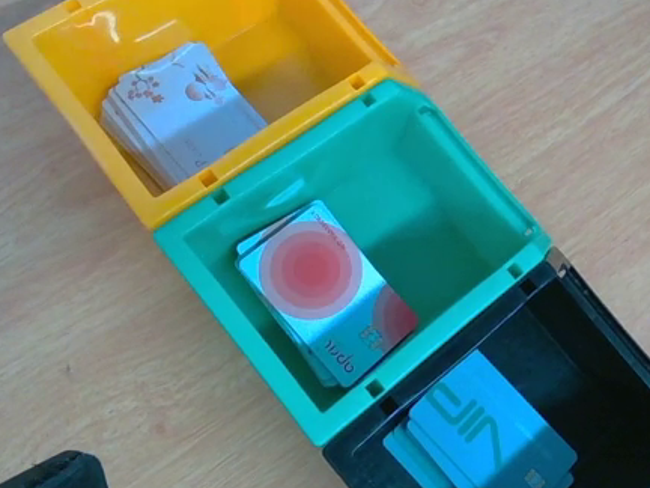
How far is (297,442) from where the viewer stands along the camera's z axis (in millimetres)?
319

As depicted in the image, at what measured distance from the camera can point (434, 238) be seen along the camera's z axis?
359 mm

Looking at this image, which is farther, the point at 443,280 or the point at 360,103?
the point at 443,280

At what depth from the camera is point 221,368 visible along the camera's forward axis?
0.329m

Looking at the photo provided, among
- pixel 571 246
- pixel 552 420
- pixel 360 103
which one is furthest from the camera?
pixel 571 246

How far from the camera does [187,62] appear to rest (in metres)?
0.355

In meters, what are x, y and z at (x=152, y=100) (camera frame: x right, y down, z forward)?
(-0.096, -0.080, 0.345)

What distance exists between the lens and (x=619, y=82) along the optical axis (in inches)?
16.23

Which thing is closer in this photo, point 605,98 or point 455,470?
point 455,470

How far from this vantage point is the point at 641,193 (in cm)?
38.6

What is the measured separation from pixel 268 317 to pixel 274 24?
0.653ft

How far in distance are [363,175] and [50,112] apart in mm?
189

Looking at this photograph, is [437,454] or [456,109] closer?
[437,454]

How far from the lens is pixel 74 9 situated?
303 millimetres

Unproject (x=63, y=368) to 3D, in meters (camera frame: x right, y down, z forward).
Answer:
(-0.138, 0.066, 0.322)

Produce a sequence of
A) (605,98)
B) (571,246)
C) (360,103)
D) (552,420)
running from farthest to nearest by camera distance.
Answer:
(605,98) > (571,246) > (552,420) > (360,103)

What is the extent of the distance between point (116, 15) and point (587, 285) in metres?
0.292

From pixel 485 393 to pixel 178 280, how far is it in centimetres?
18.4

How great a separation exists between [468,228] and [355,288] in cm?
8.9

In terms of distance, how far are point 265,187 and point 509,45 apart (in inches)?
9.10

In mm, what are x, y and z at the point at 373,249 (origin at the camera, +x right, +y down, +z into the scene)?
(30, 3, 354)

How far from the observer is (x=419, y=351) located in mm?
260

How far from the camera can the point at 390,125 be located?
0.333 meters
